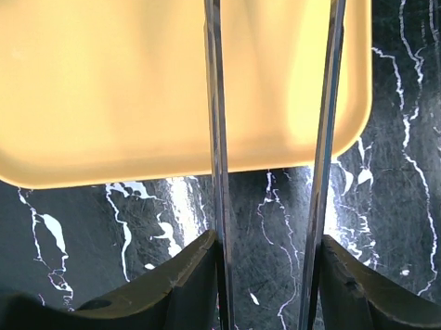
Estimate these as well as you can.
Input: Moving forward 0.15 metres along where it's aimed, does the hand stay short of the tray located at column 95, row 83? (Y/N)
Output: N.
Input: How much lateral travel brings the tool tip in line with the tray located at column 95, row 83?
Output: Left: 3.8 inches.
